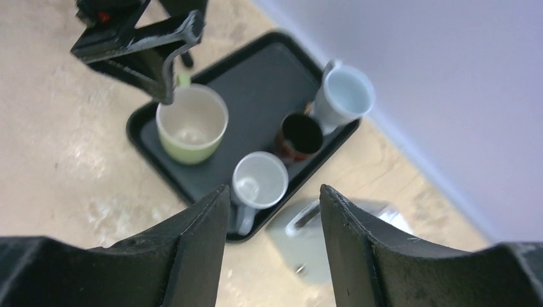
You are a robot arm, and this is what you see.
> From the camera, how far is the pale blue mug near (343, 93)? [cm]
46.2 centimeters.
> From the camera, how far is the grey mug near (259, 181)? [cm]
40.6 centimeters.
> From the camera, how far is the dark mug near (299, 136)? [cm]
42.9 centimeters.
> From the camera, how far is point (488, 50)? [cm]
37.2 centimeters.
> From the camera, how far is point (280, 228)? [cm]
37.4 centimeters.
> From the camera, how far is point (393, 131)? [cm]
56.1 centimeters.
